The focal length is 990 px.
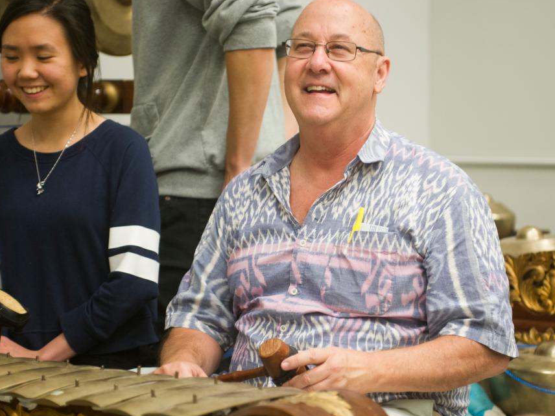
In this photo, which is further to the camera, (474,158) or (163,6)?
(474,158)

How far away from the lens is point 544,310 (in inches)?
96.1

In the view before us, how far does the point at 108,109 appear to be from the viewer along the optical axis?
2639 mm

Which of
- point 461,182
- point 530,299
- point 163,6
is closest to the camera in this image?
point 461,182

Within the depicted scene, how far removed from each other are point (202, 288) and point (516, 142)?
11.5 feet

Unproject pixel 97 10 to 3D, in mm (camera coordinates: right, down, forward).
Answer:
(-459, -505, 2553)

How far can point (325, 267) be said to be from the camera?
1407 millimetres

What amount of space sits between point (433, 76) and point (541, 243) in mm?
2598

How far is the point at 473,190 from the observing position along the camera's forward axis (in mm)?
1388

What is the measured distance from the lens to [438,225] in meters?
1.37

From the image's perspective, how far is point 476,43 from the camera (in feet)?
16.2

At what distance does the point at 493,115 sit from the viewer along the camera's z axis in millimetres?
4879

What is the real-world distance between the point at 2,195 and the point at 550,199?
3424 millimetres

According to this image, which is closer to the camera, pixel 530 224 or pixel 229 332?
pixel 229 332

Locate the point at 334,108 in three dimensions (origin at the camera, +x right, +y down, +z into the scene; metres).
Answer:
(0.08, -0.15, 1.46)

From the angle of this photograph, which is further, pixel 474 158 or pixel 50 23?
pixel 474 158

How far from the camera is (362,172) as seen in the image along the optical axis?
1.45 metres

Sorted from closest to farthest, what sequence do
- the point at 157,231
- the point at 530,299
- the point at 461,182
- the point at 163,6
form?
the point at 461,182 < the point at 157,231 < the point at 163,6 < the point at 530,299

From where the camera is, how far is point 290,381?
1265 mm

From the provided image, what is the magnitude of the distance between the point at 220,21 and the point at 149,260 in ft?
1.61

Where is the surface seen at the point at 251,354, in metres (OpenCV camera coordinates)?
(-0.04, 0.21, 1.45)

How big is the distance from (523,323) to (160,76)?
113cm

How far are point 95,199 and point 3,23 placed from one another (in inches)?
14.5
